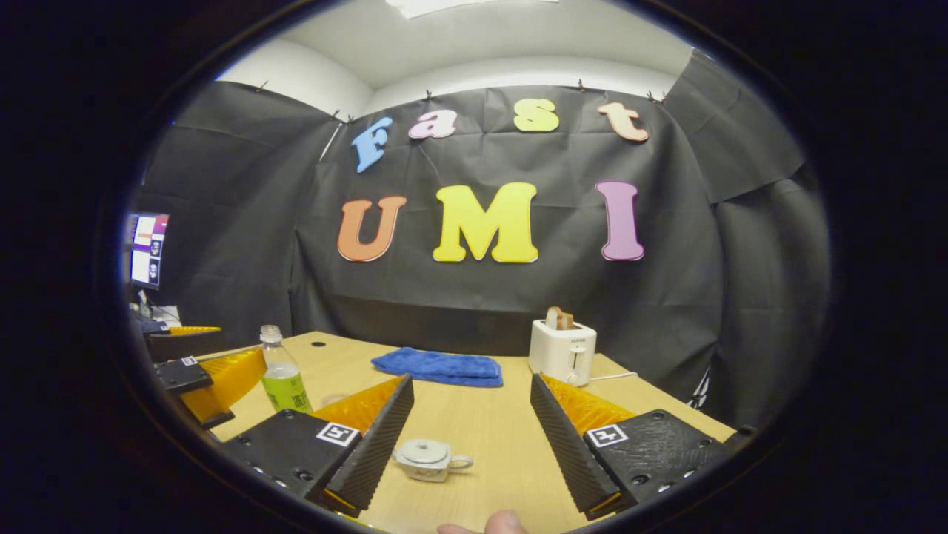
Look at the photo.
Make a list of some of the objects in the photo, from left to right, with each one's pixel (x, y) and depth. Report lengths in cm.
1. orange letter U: [349, 245], 87.6 cm
2. blue letter F: [366, 143], 96.3 cm
3. blue towel: [476, 371], 57.0 cm
4. yellow letter M: [508, 214], 77.0 cm
5. white toaster: [564, 355], 48.0 cm

